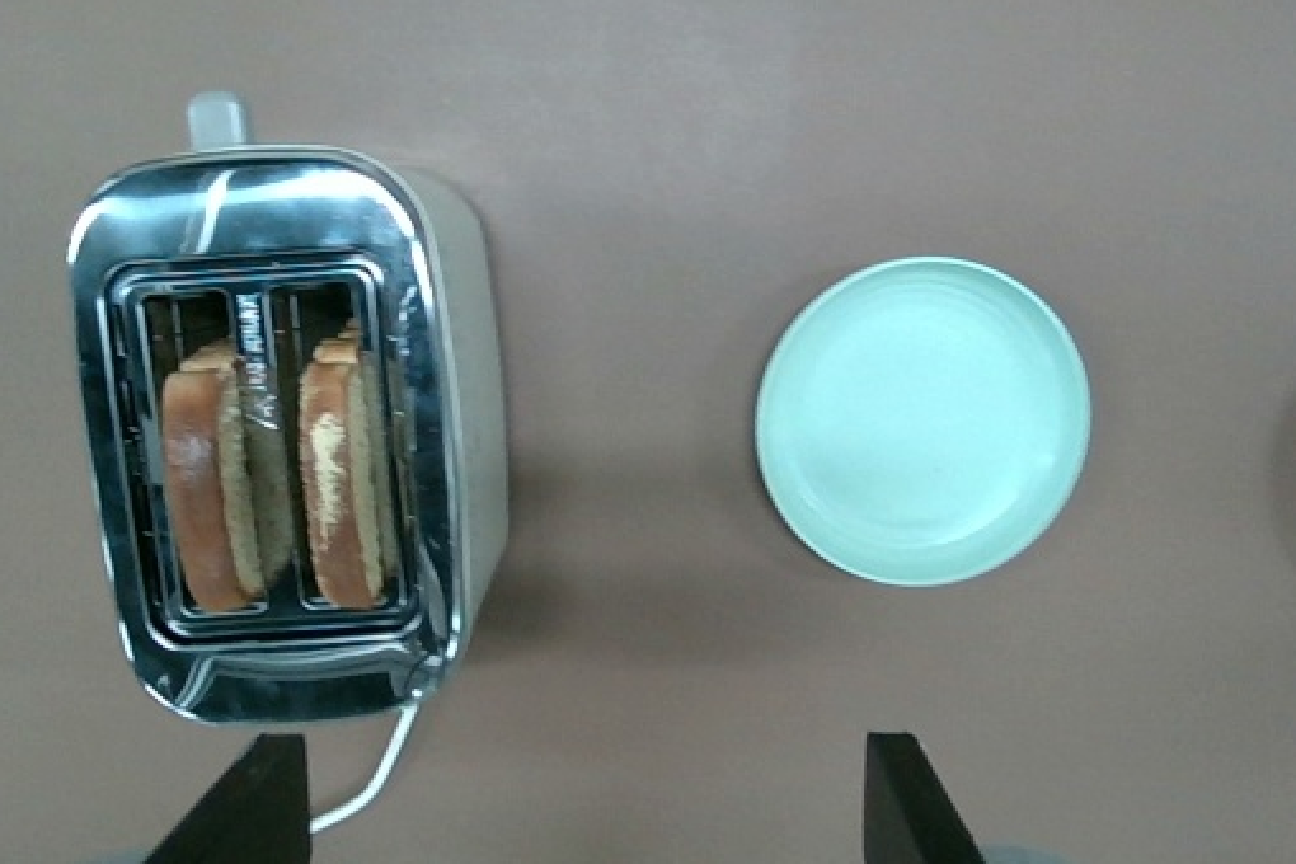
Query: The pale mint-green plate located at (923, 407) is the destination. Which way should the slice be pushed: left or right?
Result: right
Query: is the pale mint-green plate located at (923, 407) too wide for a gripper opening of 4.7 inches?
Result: yep
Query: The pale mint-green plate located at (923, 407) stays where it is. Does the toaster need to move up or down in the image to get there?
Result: down
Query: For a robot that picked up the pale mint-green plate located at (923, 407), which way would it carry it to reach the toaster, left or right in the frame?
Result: left
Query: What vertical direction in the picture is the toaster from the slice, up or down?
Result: up
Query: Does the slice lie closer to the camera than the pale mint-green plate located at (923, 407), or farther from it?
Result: closer
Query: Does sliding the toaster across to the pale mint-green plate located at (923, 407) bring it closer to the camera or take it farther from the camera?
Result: farther
